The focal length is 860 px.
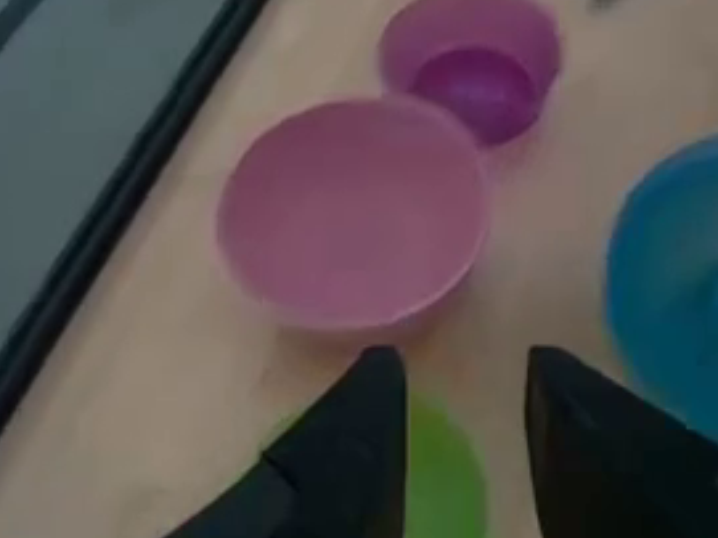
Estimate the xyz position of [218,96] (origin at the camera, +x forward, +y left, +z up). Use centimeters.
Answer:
(61.4, 10.0, 12.3)

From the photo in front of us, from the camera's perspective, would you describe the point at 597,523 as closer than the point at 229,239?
Yes

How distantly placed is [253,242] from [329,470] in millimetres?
416

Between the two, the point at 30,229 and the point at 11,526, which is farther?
the point at 30,229

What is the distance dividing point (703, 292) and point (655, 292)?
1.10 inches

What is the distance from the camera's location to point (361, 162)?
1.688 feet

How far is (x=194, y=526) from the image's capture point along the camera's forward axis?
0.208 ft

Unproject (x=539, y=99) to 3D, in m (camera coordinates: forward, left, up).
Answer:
(0.563, -0.120, 0.113)

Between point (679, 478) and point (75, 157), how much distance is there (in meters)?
1.62

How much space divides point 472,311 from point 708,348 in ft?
0.43

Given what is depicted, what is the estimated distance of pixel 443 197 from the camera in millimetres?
492

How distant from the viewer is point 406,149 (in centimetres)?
50.0

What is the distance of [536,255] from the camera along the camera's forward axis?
51.3cm

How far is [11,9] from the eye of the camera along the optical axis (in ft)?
5.93

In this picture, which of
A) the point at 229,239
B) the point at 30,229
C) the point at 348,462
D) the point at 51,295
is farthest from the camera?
the point at 30,229

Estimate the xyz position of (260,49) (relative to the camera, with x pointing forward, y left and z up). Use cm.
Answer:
(63.3, 7.2, 16.3)

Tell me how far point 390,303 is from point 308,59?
219 millimetres

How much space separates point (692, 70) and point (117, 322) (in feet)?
1.35

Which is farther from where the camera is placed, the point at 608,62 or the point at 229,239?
the point at 608,62

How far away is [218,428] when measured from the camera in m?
0.49

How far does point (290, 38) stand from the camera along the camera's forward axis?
636 mm

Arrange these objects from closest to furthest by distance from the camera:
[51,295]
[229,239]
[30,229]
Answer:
[229,239] → [51,295] → [30,229]

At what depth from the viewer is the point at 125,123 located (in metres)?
1.60
